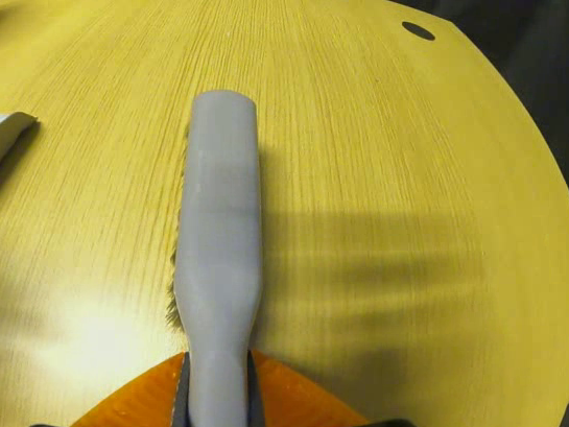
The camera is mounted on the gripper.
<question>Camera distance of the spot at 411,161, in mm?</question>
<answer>259 millimeters</answer>
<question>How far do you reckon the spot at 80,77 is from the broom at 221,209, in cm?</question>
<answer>23.2 centimeters</answer>
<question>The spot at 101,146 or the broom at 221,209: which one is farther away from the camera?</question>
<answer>the spot at 101,146</answer>
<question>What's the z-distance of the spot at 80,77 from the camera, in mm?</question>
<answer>239 millimeters</answer>
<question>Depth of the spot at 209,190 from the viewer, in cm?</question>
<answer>13.6 centimeters</answer>
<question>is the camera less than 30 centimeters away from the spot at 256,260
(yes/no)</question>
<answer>yes</answer>
